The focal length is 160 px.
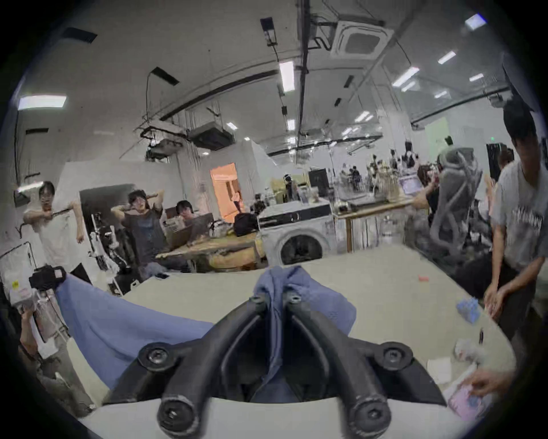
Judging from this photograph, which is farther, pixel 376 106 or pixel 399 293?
pixel 376 106

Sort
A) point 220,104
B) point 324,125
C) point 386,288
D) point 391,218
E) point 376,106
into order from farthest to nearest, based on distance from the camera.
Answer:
point 324,125, point 220,104, point 376,106, point 391,218, point 386,288

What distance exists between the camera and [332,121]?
7146 millimetres

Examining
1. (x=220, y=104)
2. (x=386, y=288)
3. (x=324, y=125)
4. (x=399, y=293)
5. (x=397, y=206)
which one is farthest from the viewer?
(x=324, y=125)

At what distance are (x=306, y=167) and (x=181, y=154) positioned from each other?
5813mm

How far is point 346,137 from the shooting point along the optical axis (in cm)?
705.9

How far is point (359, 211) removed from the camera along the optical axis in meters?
1.151

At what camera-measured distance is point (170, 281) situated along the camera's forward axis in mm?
1032

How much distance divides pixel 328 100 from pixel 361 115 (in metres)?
2.102

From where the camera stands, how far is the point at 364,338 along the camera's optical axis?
0.359 metres

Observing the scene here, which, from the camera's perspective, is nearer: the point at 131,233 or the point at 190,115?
the point at 131,233

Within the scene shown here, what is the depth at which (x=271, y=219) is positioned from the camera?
1.260m

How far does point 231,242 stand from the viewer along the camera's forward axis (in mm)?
1214

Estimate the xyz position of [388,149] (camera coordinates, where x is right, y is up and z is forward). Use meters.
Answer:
(4.428, 2.715, 4.866)

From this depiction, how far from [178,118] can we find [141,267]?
591.2 centimetres

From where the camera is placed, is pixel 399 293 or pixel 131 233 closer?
pixel 399 293

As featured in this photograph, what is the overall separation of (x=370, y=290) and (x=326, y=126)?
873.1cm

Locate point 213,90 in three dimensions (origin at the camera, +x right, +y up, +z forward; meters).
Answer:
(-1.398, 3.007, 2.826)

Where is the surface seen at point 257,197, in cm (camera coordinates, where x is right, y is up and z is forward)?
(-26.8, 35.6, 259.2)

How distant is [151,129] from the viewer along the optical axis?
3.278 meters

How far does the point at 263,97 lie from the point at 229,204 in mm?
4956

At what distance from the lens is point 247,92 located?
5173 millimetres

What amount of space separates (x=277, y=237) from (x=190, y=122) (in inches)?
249.64
